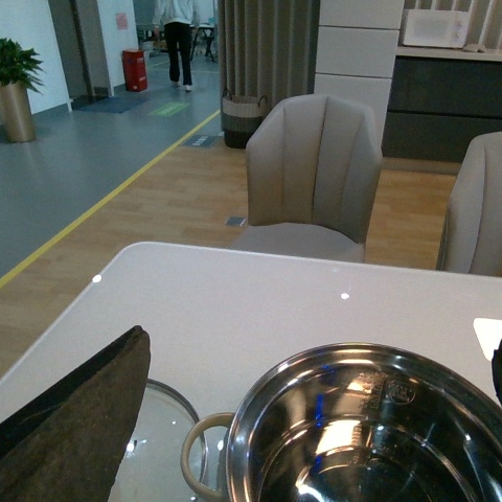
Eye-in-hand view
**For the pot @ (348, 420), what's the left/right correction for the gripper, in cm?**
right 5.8 centimetres

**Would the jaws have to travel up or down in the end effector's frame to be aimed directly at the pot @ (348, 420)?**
down

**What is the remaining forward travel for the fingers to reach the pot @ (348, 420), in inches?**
7.7 inches

